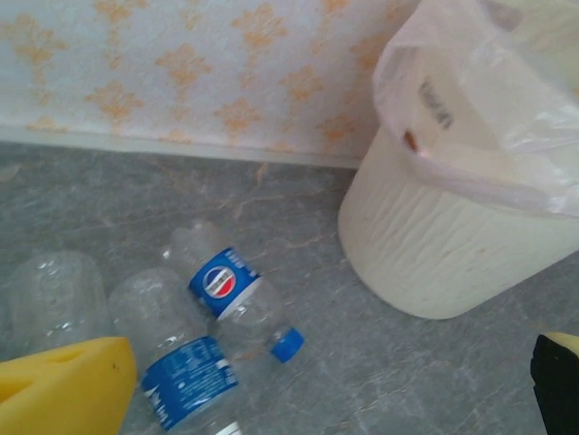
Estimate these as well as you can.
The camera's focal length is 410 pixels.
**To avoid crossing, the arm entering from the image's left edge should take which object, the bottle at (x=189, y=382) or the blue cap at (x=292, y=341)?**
the bottle

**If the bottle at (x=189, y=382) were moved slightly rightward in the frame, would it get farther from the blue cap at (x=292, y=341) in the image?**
no

